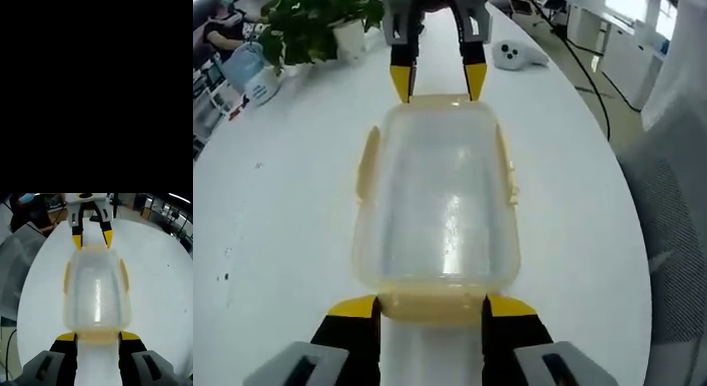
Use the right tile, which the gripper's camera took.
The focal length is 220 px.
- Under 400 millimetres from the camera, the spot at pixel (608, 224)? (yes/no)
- yes
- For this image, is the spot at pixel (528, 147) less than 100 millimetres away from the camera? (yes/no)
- no
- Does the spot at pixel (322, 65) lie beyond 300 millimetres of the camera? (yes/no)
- yes
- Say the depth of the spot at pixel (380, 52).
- 459 millimetres
